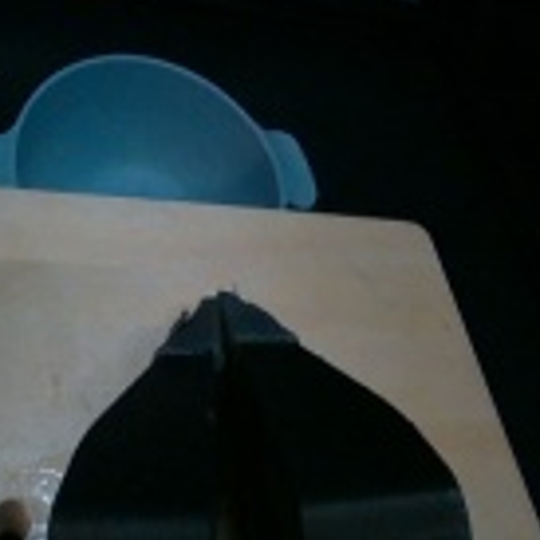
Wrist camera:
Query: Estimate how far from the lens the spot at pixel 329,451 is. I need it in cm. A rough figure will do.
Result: About 9 centimeters
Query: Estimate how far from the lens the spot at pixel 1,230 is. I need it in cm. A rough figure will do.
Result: About 15 centimeters
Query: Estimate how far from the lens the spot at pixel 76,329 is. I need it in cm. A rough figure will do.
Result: About 15 centimeters
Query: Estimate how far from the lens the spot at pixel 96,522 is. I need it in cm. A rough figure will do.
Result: About 7 centimeters
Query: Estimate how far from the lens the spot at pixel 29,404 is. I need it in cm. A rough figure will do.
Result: About 13 centimeters
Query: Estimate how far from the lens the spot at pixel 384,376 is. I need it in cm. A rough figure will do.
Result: About 17 centimeters
